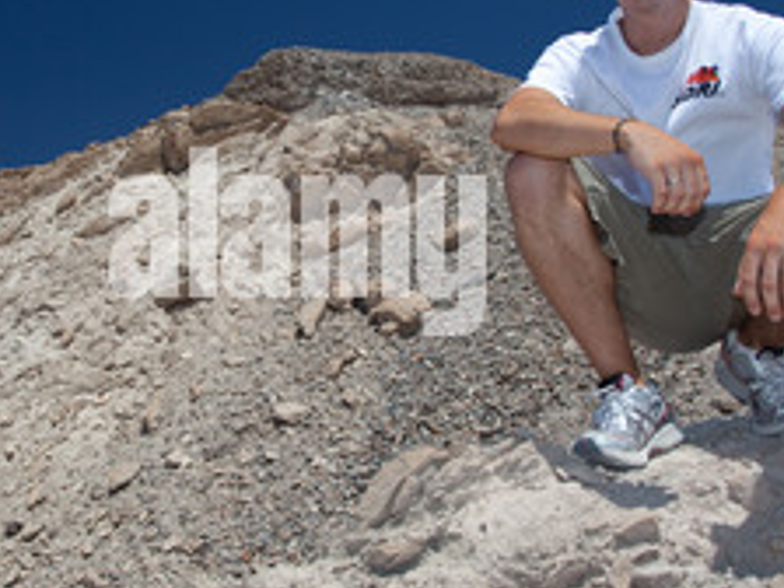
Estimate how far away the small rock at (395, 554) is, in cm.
334.8
